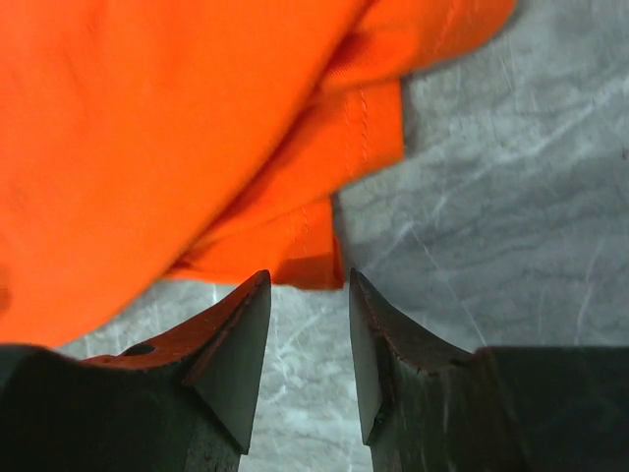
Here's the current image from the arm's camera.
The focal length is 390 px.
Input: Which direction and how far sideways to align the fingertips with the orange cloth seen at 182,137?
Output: left by 43 mm
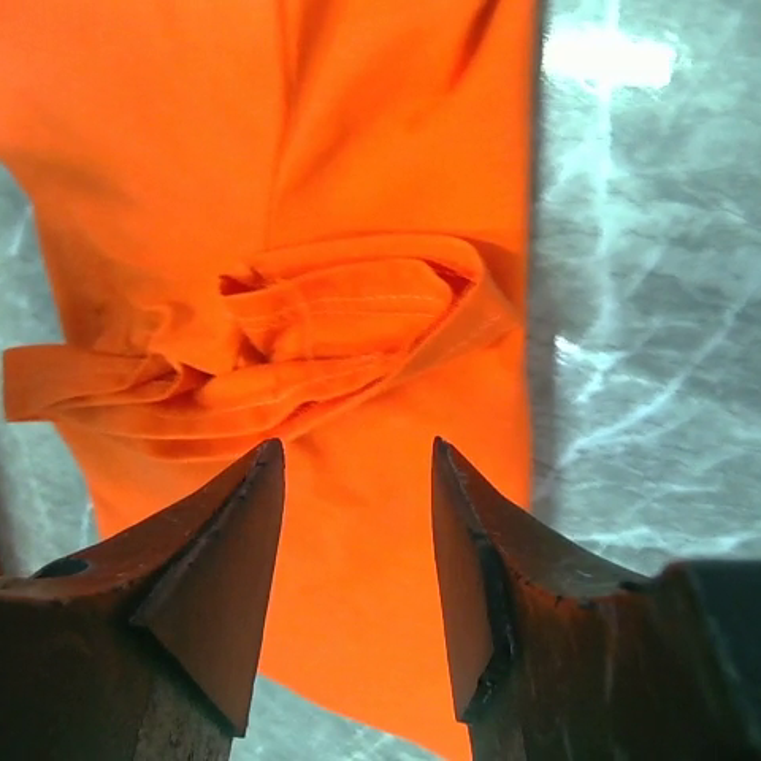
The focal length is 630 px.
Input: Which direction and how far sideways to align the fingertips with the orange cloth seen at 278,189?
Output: left by 26 mm
